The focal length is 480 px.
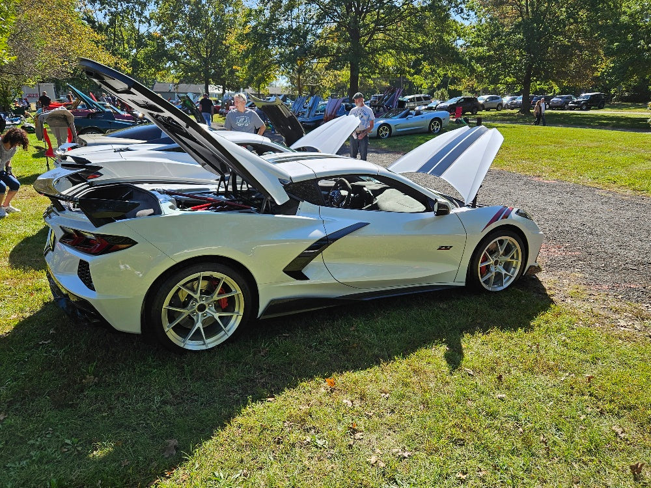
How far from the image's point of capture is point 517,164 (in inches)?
536

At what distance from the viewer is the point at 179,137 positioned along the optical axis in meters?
4.27

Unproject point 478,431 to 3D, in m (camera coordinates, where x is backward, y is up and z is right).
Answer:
(-2.92, -1.15, 0.93)

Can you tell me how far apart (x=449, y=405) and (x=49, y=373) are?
280cm

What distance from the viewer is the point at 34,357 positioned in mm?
3574

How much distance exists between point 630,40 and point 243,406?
29219mm

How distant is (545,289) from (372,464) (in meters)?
3.19

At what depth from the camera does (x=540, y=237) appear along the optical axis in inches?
196

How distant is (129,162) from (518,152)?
41.1 feet

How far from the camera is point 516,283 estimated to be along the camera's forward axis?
201 inches

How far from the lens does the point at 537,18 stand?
103 ft

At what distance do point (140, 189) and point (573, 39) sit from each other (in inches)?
1375

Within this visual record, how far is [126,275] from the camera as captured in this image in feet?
10.6

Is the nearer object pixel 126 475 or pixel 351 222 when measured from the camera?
pixel 126 475

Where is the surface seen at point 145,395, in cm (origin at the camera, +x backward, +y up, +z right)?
(-319, -102, -120)

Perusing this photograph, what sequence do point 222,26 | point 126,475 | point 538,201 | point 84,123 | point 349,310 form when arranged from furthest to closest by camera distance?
point 222,26 → point 84,123 → point 538,201 → point 349,310 → point 126,475

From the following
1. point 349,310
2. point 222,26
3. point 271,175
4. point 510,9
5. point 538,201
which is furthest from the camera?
point 222,26

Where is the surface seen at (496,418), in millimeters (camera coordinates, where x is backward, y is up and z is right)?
(-3045, -1111, 1090)

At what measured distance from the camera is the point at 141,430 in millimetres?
2881

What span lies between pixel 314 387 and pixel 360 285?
1.09 meters

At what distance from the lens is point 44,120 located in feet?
34.4

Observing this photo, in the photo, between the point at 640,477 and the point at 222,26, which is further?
the point at 222,26

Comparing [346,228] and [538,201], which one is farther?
[538,201]
